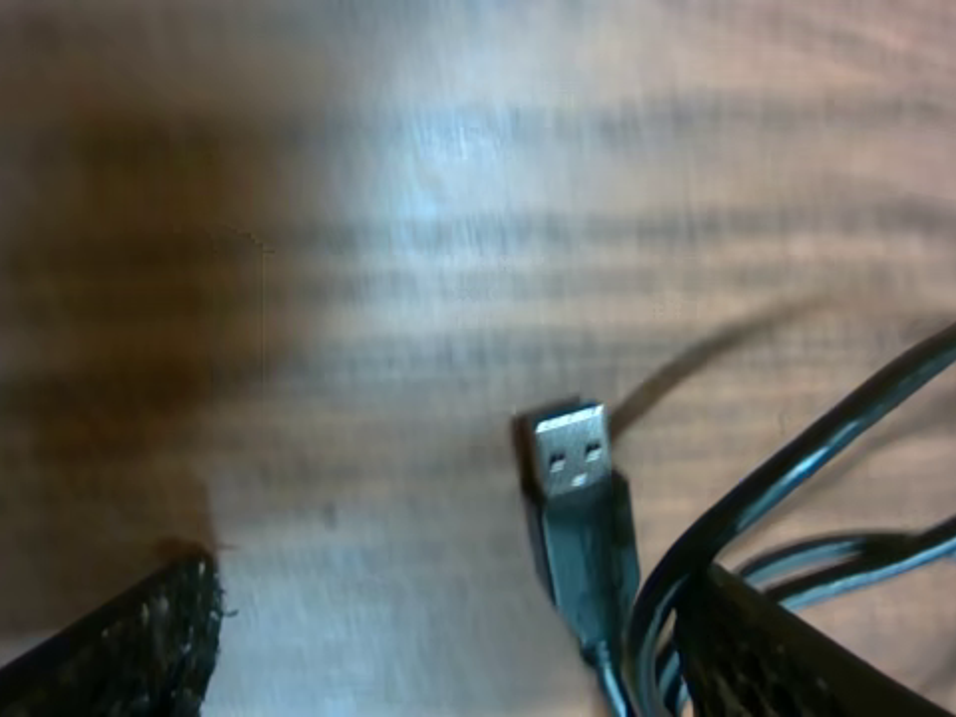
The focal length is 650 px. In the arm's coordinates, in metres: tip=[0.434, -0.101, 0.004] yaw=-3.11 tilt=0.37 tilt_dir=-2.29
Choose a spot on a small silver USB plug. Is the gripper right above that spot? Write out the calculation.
Small silver USB plug: at (572, 449)
Going straight down, the gripper lands at: (427, 545)
Offset right in the image ≈ 0.025 m
Offset up in the image ≈ 0.016 m
Image right, in the arm's axes = (cos(yaw), sin(yaw)) = (cos(-3.11), sin(-3.11)) = (-1.000, -0.032)
Image up, in the arm's axes = (-sin(yaw), cos(yaw)) = (0.032, -1.000)
Move = offset right * image right + offset up * image up = 0.025 * (-1.000, -0.032) + 0.016 * (0.032, -1.000) = (-0.024, -0.017) m
Goal = tip + move = (0.434, -0.101) + (-0.024, -0.017) = (0.410, -0.118) m
Distance to move = sqrt((-0.024)^2 + (-0.017)^2) = 0.029 m
Lined up (within 0.02 m)? 0.029 >= 0.02, so no
